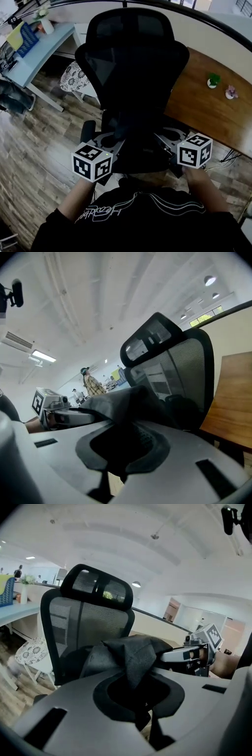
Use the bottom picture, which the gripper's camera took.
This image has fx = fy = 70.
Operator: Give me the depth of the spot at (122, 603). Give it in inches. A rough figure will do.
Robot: ~16 in
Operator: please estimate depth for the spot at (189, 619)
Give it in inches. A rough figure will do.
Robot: ~121 in
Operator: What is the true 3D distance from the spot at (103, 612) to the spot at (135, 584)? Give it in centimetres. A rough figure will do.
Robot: ~400 cm
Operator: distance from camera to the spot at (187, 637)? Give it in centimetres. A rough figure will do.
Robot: ~18 cm
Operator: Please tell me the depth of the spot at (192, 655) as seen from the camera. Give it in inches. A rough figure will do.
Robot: ~5 in
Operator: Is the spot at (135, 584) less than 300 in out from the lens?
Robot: yep
